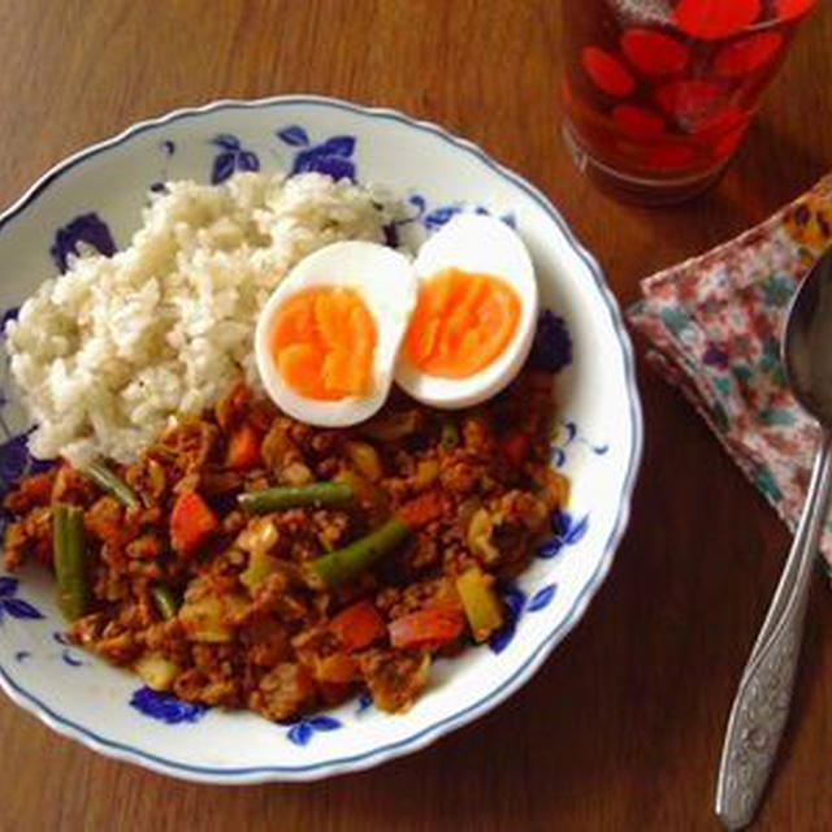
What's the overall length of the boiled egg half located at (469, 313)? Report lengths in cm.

Somewhere around 5.4cm.

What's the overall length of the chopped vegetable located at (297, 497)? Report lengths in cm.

Somewhere around 3.1cm.

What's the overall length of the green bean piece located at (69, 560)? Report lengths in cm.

Somewhere around 3.1cm.

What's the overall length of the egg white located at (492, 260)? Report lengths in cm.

Somewhere around 5.4cm.

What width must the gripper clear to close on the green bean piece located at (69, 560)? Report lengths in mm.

It's about 8mm across.

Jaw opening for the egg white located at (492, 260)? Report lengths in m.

About 0.034m.

